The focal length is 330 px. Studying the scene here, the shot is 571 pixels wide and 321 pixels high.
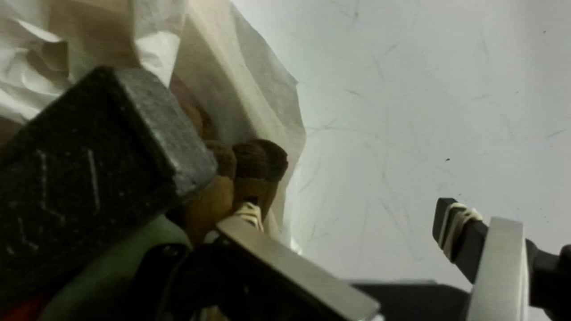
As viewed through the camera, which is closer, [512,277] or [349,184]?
[512,277]

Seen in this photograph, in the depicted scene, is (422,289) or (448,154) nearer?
(422,289)

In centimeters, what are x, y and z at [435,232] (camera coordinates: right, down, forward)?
(7.4, 3.5, 16.4)

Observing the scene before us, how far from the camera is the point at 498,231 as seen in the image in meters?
0.13

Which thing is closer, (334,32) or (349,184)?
(334,32)

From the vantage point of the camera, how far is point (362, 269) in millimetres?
222

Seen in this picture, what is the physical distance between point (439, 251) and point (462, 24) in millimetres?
141

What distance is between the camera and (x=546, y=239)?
0.22m

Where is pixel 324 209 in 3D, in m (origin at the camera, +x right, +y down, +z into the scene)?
(0.024, 0.030, 0.208)

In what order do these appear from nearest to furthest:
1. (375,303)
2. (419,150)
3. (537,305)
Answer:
1. (375,303)
2. (537,305)
3. (419,150)

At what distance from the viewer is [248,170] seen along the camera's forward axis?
0.15m

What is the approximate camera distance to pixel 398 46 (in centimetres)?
18.0

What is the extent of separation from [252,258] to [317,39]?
128 millimetres

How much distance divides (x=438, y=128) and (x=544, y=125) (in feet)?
0.21

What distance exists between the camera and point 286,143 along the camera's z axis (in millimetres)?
191

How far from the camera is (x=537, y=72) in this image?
187 millimetres

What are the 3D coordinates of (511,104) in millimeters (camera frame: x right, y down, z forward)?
(132, -34, 192)

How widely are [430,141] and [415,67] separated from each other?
45 millimetres

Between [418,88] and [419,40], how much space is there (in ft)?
0.09

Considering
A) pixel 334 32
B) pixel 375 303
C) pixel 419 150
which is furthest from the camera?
pixel 419 150

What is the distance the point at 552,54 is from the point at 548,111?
0.03m

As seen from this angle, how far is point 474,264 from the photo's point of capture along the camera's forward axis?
5.06 inches

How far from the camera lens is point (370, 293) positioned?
0.08 meters
